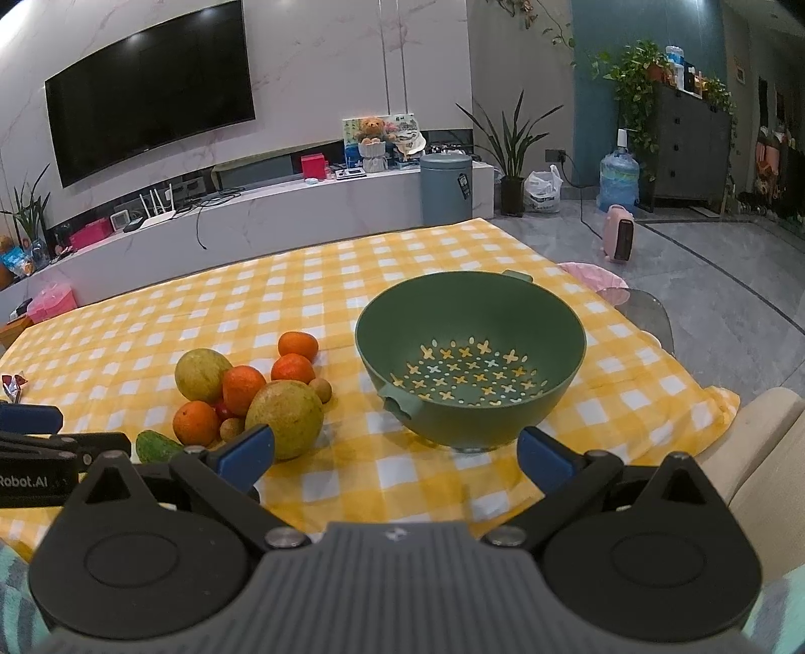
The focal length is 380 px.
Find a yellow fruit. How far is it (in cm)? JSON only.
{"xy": [286, 405], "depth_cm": 28.1}
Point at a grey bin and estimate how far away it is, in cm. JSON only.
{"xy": [446, 175], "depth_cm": 158.7}
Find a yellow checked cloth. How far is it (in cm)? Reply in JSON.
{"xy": [101, 361], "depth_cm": 44.7}
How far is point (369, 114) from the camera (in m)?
1.787
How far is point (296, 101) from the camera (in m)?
1.639
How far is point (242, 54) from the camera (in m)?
1.342
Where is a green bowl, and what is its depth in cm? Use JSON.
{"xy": [471, 357], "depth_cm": 40.1}
